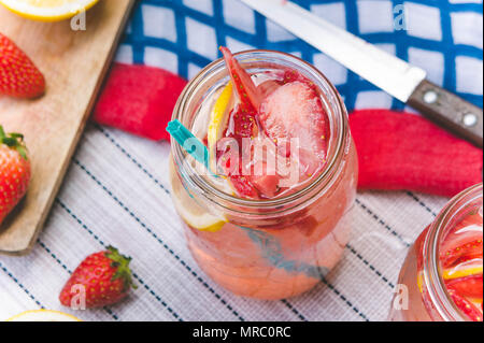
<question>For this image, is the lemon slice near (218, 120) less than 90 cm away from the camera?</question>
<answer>yes</answer>
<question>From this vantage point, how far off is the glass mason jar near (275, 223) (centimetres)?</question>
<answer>approximately 38.5 cm</answer>
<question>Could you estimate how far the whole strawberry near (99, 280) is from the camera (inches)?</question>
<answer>approximately 18.0 in</answer>
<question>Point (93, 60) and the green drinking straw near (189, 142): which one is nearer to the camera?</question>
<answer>the green drinking straw near (189, 142)</answer>
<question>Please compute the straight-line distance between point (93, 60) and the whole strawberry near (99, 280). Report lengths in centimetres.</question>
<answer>approximately 10.9 cm</answer>
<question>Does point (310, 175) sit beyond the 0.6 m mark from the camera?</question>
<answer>no</answer>
